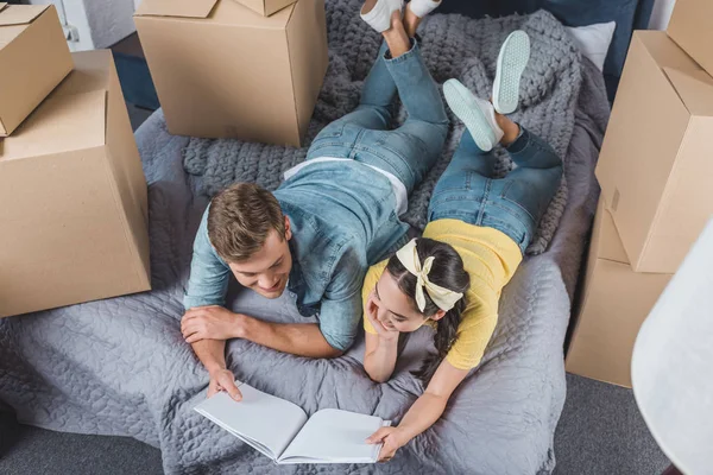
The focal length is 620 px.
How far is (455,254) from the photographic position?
1000 millimetres

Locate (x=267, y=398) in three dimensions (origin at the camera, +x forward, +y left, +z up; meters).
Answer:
(1.09, 0.15, -0.28)

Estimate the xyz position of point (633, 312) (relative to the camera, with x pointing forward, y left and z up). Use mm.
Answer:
(1285, -572, -156)

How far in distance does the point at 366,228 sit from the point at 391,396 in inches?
12.7

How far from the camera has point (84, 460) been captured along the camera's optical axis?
4.26 feet

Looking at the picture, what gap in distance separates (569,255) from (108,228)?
0.94 meters

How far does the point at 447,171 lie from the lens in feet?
4.69

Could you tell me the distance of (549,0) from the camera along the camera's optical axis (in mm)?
1799

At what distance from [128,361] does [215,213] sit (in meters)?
0.37

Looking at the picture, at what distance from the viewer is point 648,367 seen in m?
0.48

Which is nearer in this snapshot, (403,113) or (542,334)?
(542,334)

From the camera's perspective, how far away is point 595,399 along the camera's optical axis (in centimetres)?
139

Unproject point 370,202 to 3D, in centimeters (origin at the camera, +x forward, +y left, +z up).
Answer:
(127, -3, 7)

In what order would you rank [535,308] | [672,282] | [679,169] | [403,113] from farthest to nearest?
[403,113] → [535,308] → [679,169] → [672,282]

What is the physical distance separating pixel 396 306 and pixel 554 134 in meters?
0.81

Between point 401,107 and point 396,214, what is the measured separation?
416 millimetres

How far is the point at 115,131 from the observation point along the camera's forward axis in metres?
1.18

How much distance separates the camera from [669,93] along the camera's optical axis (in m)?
1.04

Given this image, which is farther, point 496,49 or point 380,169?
point 496,49

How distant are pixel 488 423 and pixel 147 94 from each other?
1699 millimetres

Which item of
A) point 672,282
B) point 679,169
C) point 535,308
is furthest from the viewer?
point 535,308

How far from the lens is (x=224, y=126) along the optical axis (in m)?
1.55
